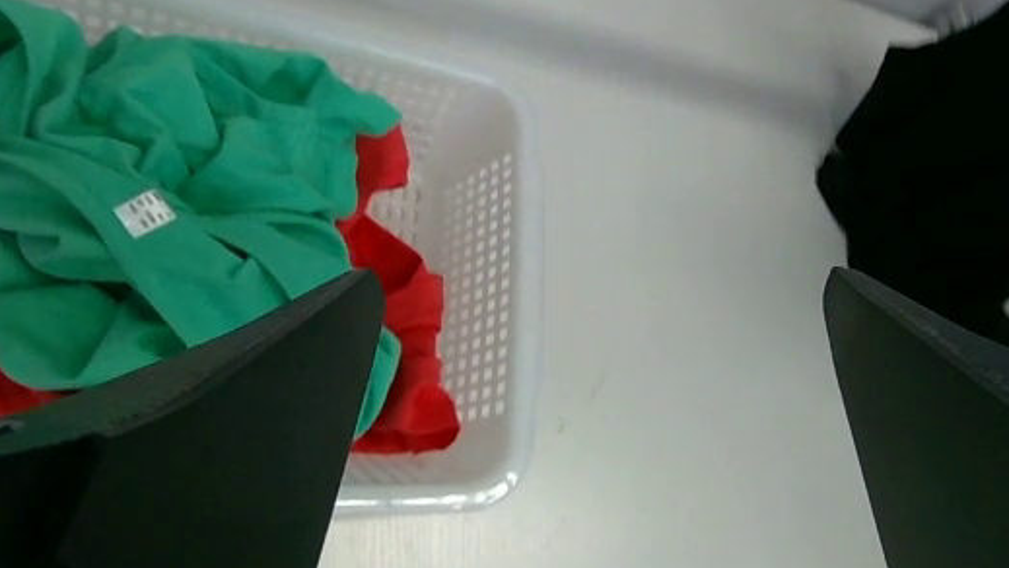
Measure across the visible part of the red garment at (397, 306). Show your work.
Real size: about 18.9 cm
Endpoints: (386, 137), (408, 452)
Size in the image = sqrt((408 - 386)^2 + (452 - 137)^2) = 316 px
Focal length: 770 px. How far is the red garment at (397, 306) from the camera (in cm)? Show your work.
Depth = focal length * real size / size in the image = 770 * 18.9 / 316 = 46.1 cm
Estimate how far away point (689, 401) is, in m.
0.59
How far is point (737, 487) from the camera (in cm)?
58.7
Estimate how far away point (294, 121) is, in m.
0.41
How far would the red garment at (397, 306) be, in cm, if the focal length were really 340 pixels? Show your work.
Depth = focal length * real size / size in the image = 340 * 18.9 / 316 = 20.3 cm
